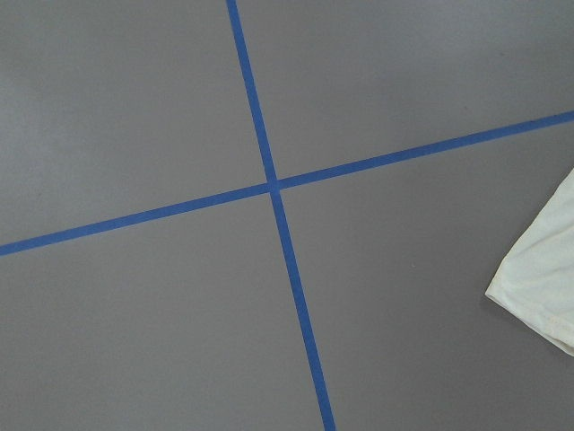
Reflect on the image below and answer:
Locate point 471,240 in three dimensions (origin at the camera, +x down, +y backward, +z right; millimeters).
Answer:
(21, -396, 174)

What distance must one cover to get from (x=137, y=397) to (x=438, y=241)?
0.313 meters

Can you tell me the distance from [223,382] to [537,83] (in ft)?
1.389

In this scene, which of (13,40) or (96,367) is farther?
(13,40)

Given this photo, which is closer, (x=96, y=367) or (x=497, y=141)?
(x=96, y=367)

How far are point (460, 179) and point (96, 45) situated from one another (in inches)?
15.62

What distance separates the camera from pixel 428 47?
42.8cm

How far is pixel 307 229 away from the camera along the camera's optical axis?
1.315 feet

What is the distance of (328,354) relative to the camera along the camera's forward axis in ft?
1.254

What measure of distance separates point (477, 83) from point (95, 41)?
397 mm

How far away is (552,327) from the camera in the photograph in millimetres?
377

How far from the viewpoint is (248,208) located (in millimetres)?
404

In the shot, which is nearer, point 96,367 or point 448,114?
point 96,367

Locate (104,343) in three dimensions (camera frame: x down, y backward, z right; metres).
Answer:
(0.117, -0.388, -0.170)

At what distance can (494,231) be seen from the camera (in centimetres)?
39.7

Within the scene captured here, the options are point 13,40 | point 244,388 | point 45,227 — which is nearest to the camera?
point 244,388

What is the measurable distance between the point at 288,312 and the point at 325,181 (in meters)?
0.129

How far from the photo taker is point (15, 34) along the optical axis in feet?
1.447

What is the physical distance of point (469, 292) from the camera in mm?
388

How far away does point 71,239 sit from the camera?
403 mm

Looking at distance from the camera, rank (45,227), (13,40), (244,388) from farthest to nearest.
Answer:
(13,40) → (45,227) → (244,388)

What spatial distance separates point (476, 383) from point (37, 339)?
40.7 centimetres

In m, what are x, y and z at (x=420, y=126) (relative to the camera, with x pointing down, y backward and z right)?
(-0.091, -0.415, 0.132)
